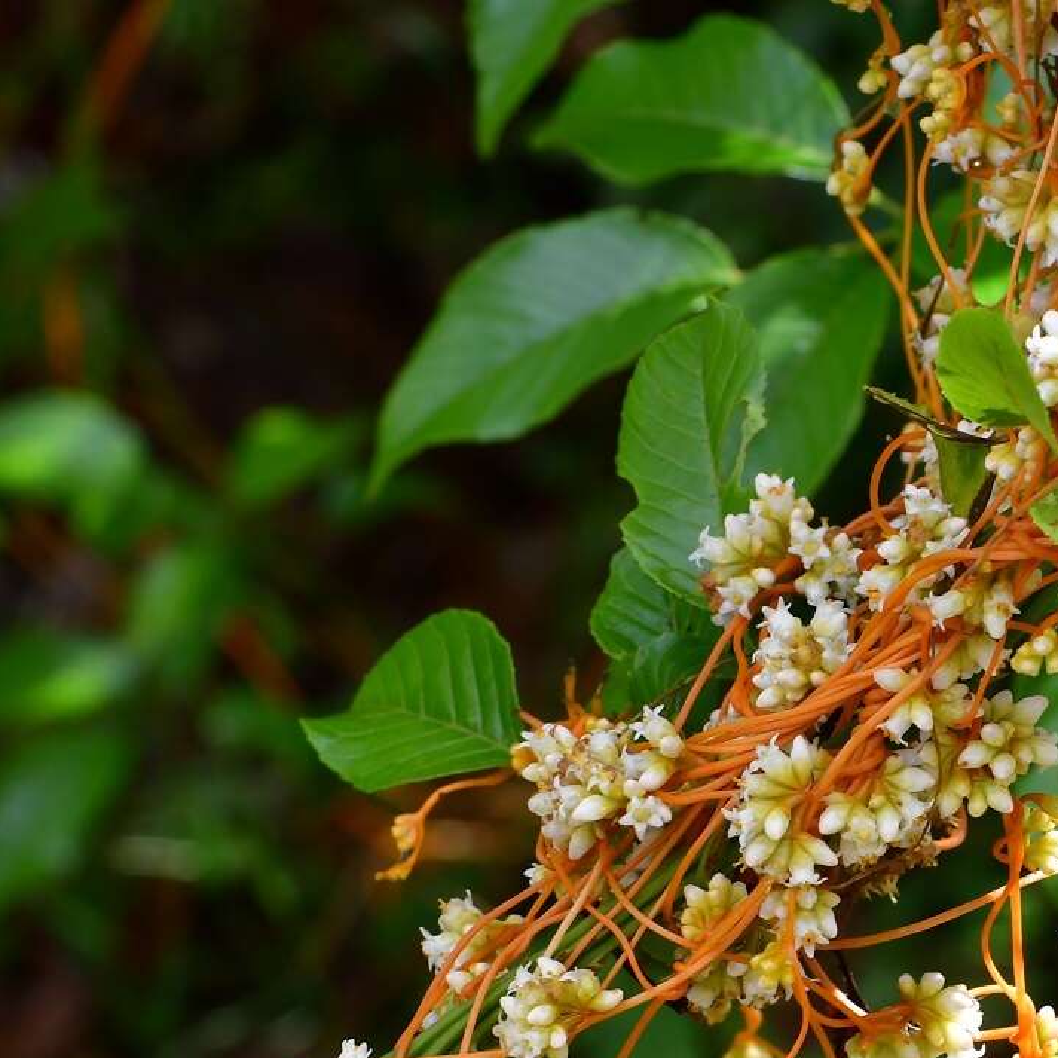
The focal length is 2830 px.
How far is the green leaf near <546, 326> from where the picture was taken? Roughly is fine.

414 mm

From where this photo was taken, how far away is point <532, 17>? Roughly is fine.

416 mm

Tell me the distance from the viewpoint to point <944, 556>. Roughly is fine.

318 mm

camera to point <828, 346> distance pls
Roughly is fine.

400 mm

